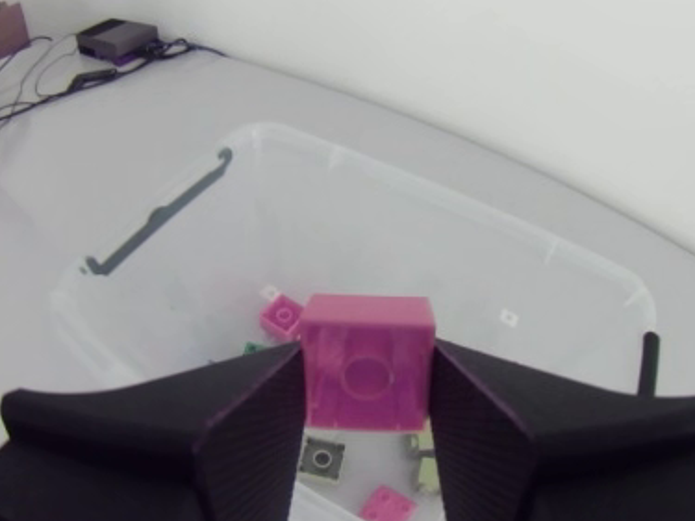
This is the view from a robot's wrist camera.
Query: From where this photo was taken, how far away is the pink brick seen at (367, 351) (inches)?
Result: 3.9
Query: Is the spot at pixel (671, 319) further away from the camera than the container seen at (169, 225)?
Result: Yes.
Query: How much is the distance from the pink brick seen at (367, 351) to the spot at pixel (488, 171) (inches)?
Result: 19.9
